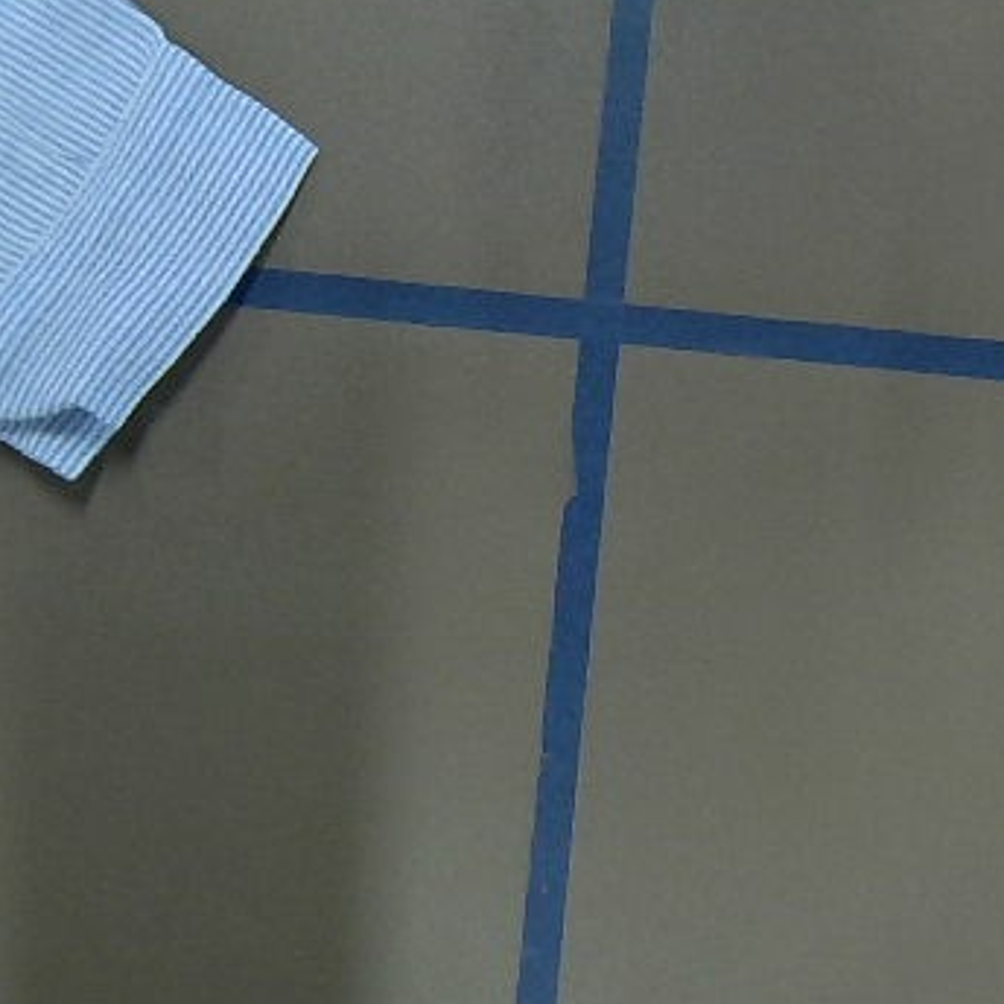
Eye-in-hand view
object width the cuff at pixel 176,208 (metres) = 0.043
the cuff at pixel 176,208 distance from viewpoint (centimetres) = 32.9
